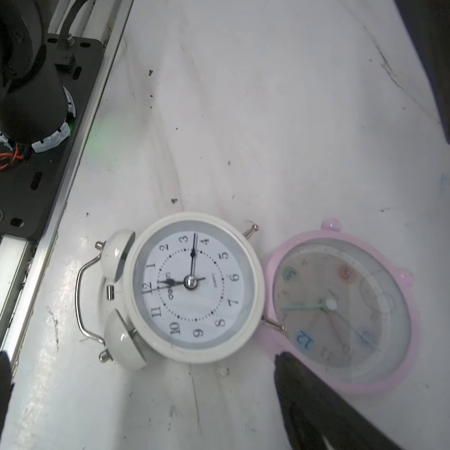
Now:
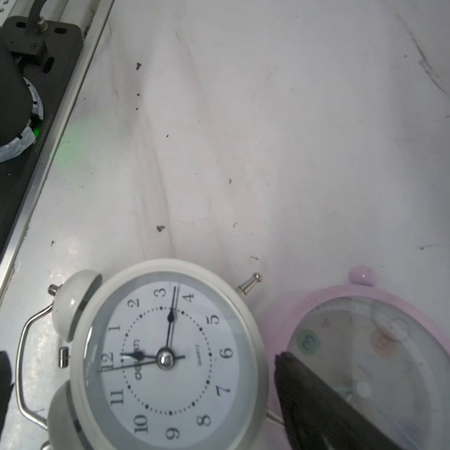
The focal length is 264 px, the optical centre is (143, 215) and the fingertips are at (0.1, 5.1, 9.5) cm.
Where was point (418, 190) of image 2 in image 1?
[378, 165]
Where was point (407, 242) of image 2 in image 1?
[370, 205]
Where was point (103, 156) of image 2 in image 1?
[125, 146]
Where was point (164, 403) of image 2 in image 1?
[191, 313]
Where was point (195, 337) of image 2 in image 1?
[211, 268]
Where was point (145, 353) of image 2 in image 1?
[175, 280]
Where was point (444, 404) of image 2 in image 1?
[390, 313]
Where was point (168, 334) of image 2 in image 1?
[191, 266]
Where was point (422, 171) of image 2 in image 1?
[382, 151]
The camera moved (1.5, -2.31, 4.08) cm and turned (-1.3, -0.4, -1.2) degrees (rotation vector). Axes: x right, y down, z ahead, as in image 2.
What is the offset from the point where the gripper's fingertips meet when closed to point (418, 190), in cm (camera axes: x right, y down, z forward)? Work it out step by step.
In image 1: (378, 165)
Lens distortion: small
Without the rotation = (378, 165) rotated by (1.3, 0.4, 1.2) degrees = (383, 163)
Disparity in x = 383 − 418 = -35 px
Pixels from centre = 383 − 143 = 240 px
Depth = (focal length × move right − pixels from centre × move ahead) ÷ disparity = (264 × 1.5 − 240 × 4.08) ÷ (-35) = (396 − 979.2) ÷ (-35) = -583.2 ÷ (-35) = 16.7 cm
Right of the camera = (x − centre x) × depth ÷ focal length = (418 − 143) × 16.7 ÷ 264 = 17.4 cm
Down from the camera = (y − centre y) × depth ÷ focal length = (190 − 215) × 16.7 ÷ 264 = -1.6 cm
From the fingertips = (right, down, depth) − fingertips = (17.4, -1.6, 16.7) − (0.1, 5.1, 9.5) = (17.3, -6.7, 7.2) cm
Between the fingers? no
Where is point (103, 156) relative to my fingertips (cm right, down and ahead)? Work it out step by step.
In image 1: (125, 146)
Lens distortion: small
Without the rotation = (125, 146) rotated by (1.3, 0.4, 1.2) degrees = (128, 139)
Disparity in x = 128 − 103 = 25 px
Pixels from centre = 128 − 143 = -15 px
Depth = (focal length × move right − pixels from centre × move ahead) ÷ disparity = (264 × 1.5 − (-15) × 4.08) ÷ 25 = (396 − (-61.2)) ÷ 25 = 457.2 ÷ 25 = 18.3 cm
Right of the camera ≈ -2.8 cm
Down from the camera ≈ -3.8 cm
From the fingertips = (right, down, depth) − fingertips = (-2.8, -3.8, 18.3) − (0.1, 5.1, 9.5) = (-2.9, -8.9, 8.8) cm
Between the fingers? no
